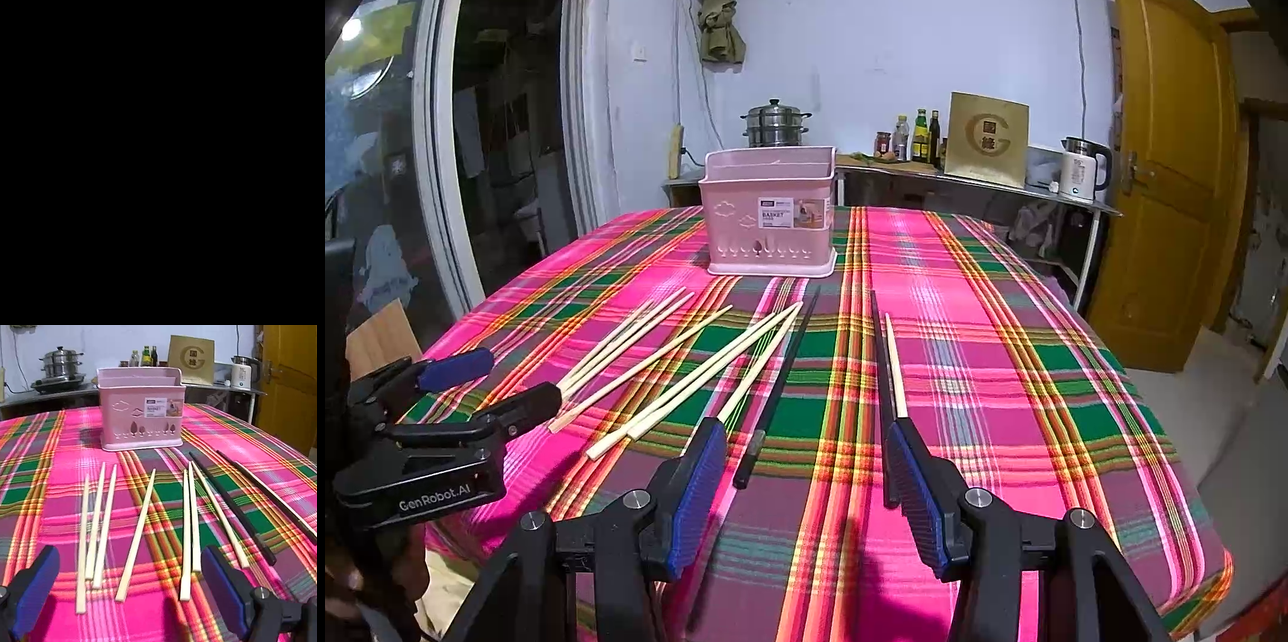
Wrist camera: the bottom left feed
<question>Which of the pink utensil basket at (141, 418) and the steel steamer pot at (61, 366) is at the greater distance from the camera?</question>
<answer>the steel steamer pot</answer>
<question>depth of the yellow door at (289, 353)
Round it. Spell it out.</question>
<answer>one hundred twenty-seven centimetres</answer>
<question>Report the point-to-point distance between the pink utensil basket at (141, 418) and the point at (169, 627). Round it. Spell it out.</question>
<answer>thirty-one centimetres</answer>
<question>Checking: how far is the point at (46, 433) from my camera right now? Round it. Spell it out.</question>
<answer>forty-four centimetres</answer>
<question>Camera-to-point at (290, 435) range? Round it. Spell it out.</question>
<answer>one hundred sixty-seven centimetres</answer>
